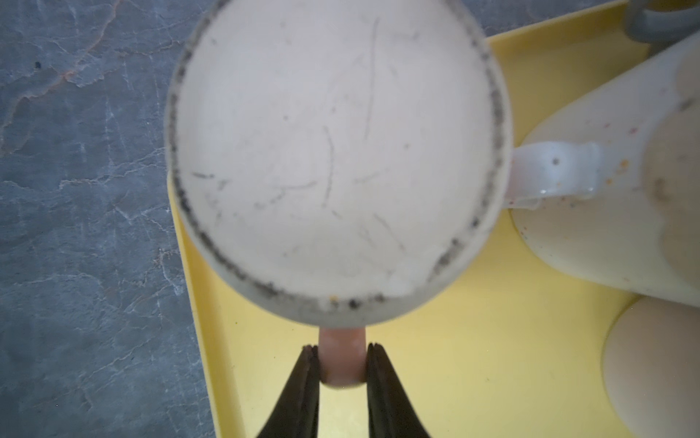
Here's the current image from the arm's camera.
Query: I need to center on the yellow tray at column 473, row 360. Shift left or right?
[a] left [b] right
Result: [b]
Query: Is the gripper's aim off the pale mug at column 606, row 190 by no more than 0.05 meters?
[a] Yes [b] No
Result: [b]
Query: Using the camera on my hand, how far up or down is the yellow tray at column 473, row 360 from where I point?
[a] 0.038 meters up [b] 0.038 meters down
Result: [b]
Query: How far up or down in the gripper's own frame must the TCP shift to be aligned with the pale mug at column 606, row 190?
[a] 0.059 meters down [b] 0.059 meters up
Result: [b]
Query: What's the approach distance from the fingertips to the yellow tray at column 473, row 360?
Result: 0.024 meters.
